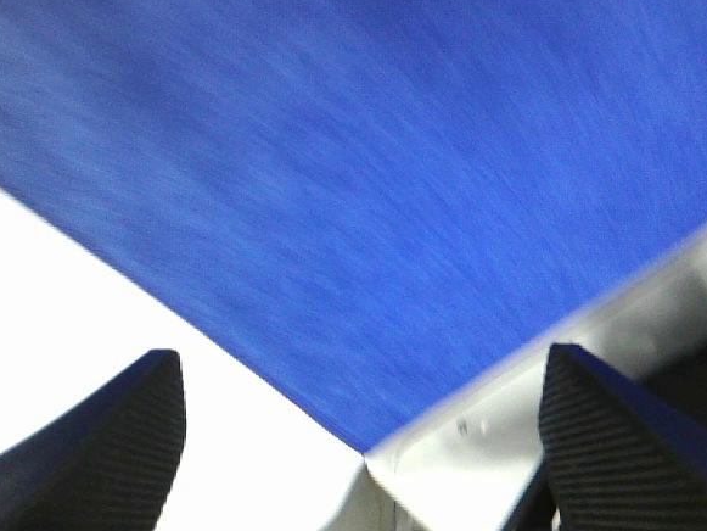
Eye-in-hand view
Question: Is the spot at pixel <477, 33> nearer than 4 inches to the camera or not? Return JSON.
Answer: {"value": false}

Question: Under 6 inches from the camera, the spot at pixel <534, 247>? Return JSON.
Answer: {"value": false}

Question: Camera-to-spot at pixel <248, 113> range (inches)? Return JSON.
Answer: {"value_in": 7.5}

